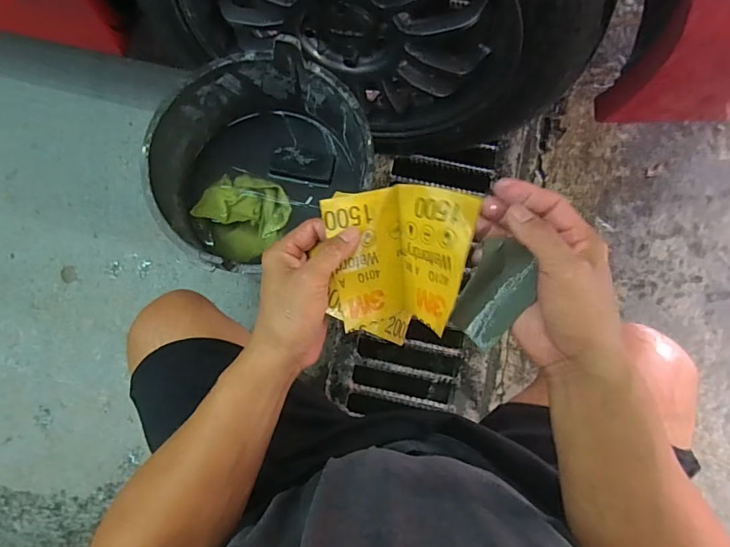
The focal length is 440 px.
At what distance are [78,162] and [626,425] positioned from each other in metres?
0.980

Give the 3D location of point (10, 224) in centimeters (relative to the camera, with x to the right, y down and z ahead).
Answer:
(-71.6, -9.9, 81.4)

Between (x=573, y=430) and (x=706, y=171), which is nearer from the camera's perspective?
(x=573, y=430)

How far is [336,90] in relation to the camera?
58.9 centimetres

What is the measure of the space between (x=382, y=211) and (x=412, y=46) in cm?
31.8

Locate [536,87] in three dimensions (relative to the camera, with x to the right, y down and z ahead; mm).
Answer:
(214, -236, 581)

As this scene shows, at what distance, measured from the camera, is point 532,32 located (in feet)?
1.631

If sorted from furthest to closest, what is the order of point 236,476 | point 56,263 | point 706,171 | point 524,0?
point 706,171, point 56,263, point 524,0, point 236,476

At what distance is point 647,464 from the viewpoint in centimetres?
31.7

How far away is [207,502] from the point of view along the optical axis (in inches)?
12.51

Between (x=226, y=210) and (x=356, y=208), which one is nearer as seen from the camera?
(x=356, y=208)

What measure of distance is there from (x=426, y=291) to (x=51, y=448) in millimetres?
791

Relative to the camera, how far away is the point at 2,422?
0.743 m

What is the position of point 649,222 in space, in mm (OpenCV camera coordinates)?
(520, -94, 870)

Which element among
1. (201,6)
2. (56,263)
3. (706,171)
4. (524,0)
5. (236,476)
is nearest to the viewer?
(236,476)

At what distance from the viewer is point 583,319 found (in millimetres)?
318

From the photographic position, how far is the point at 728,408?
32.15 inches

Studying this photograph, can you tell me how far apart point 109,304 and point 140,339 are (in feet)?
1.254

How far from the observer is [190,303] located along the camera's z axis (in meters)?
0.510

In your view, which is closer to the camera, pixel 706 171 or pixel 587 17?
pixel 587 17

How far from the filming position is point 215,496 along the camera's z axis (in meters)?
0.323

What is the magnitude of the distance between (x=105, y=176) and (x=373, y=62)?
582 mm

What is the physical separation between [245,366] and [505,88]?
19.20 inches
